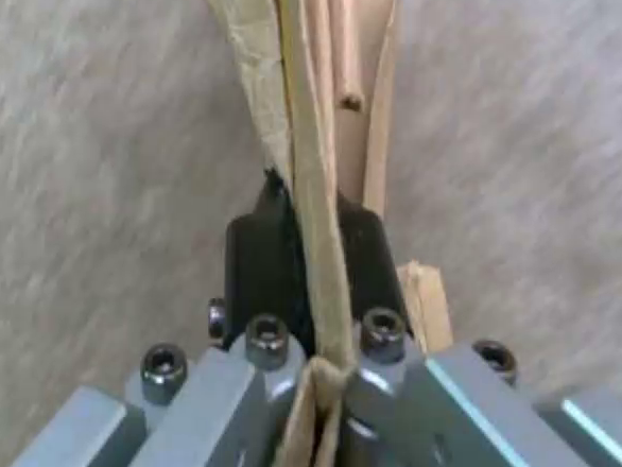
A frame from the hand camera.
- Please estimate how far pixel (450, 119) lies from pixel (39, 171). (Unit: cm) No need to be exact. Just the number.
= 15
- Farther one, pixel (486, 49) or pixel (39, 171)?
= pixel (486, 49)
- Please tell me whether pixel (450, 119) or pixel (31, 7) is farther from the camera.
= pixel (450, 119)
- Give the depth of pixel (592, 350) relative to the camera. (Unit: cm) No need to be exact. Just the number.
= 20
